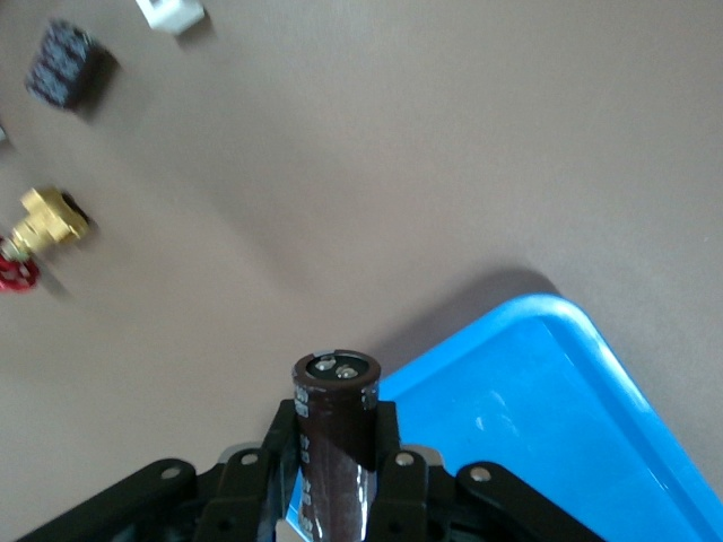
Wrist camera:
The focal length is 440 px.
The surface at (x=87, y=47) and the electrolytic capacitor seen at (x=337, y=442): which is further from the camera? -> surface at (x=87, y=47)
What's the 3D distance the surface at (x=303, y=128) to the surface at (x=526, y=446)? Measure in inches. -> 10.8
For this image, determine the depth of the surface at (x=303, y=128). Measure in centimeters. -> 28.2
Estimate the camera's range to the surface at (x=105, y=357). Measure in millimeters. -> 350
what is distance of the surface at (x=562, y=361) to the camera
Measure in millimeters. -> 298
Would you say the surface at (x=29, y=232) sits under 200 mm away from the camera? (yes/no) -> no
